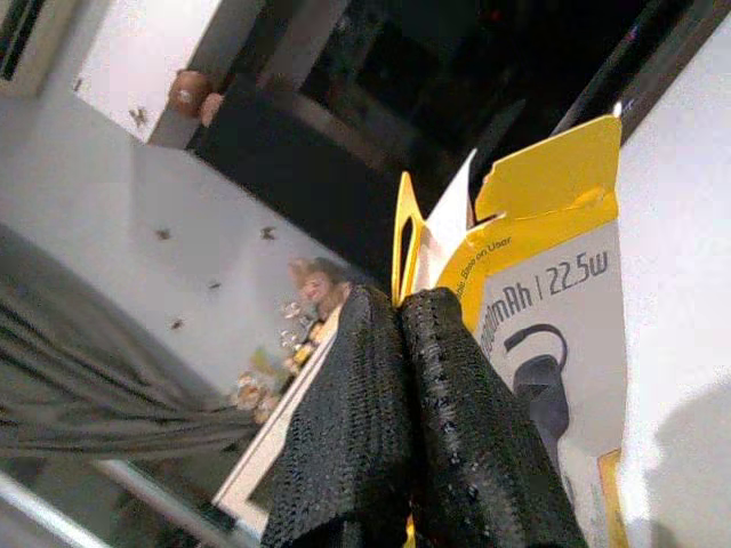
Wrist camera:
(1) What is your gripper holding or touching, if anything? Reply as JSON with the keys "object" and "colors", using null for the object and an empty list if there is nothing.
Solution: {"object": "open cardboard box", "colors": ["yellow", "grey"]}
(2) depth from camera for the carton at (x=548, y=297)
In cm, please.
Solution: 15.4
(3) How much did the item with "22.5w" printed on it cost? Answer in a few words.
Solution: Can't tell from the photo.
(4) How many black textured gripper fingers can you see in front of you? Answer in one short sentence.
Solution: I can see two black textured gripper fingers.
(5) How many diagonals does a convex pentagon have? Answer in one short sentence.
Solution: A convex pentagon has five diagonals.
